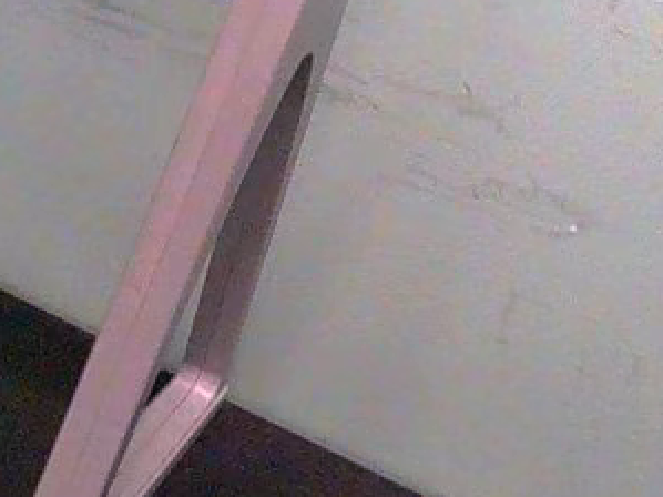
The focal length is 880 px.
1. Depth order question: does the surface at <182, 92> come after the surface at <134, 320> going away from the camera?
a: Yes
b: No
a: Yes
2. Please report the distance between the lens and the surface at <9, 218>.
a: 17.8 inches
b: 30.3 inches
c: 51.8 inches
a: 17.8 inches
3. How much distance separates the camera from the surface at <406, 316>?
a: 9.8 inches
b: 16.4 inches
b: 16.4 inches
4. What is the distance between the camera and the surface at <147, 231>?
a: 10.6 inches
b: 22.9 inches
a: 10.6 inches
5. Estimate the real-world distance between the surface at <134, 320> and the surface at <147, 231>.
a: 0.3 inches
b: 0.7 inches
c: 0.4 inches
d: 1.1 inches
d: 1.1 inches
